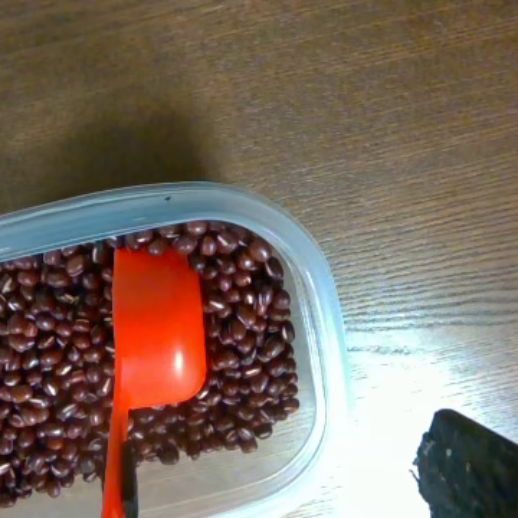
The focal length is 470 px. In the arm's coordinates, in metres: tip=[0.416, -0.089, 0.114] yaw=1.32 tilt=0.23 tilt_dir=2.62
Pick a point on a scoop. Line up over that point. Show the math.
Scoop: at (158, 335)
Where the gripper would land: (194, 327)
Error right in the picture ~ -0.011 m
Error up in the picture ~ -0.002 m
Picture right, in the arm's axes = (cos(yaw), sin(yaw)) = (cos(1.32), sin(1.32)) = (0.248, 0.969)
Picture up, in the arm's axes = (-sin(yaw), cos(yaw)) = (-0.969, 0.248)
Move = error right * picture right + error up * picture up = -0.011 * (0.248, 0.969) + (-0.002) * (-0.969, 0.248) = (-0.001, -0.011) m
New position = tip + move = (0.416, -0.089) + (-0.001, -0.011) = (0.415, -0.100) m
Length of the move = sqrt((-0.001)**2 + (-0.011)**2) = 0.011 m
Already lined up (within 0.02 m)? 0.011 < 0.02, so yes
